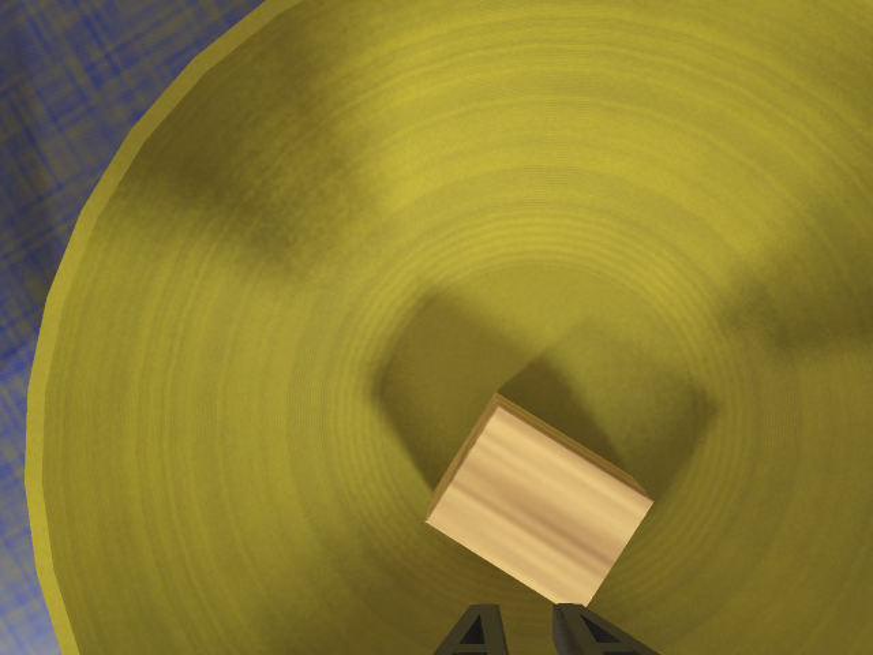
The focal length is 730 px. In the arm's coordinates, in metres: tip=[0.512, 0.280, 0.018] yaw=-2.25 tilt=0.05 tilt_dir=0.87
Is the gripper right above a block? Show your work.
Block: pixel (538, 504)
Spot straight below the gripper: (514, 545)
Error right in the image: about 0.004 m
Error up in the image: about 0.009 m
Image right, in the arm's axes = (cos(yaw), sin(yaw)) = (cos(-2.25), sin(-2.25)) = (-0.628, -0.778)
Image up, in the arm's axes = (-sin(yaw), cos(yaw)) = (0.778, -0.628)
Move = error right * image right + error up * image up = 0.004 * (-0.628, -0.778) + 0.009 * (0.778, -0.628) = (0.004, -0.009) m
Target = tip + move = (0.512, 0.280) + (0.004, -0.009) = (0.516, 0.271) m
Distance to move = sqrt(0.004^2 + (-0.009)^2) = 0.010 m
Lined up (within 0.02 m)? 0.010 < 0.02, so yes
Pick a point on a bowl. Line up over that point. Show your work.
Bowl: pixel (444, 274)
Spot straight below the gripper: (514, 545)
Error right in the image: about -0.015 m
Error up in the image: about 0.057 m
Image right, in the arm's axes = (cos(yaw), sin(yaw)) = (cos(-2.25), sin(-2.25)) = (-0.628, -0.778)
Image up, in the arm's axes = (-sin(yaw), cos(yaw)) = (0.778, -0.628)
Move = error right * image right + error up * image up = -0.015 * (-0.628, -0.778) + 0.057 * (0.778, -0.628) = (0.054, -0.024) m
Target = tip + move = (0.512, 0.280) + (0.054, -0.024) = (0.566, 0.256) m
Distance to move = sqrt(0.054^2 + (-0.024)^2) = 0.059 m
Lined up already (within 0.02 m)? 0.059 >= 0.02, so no
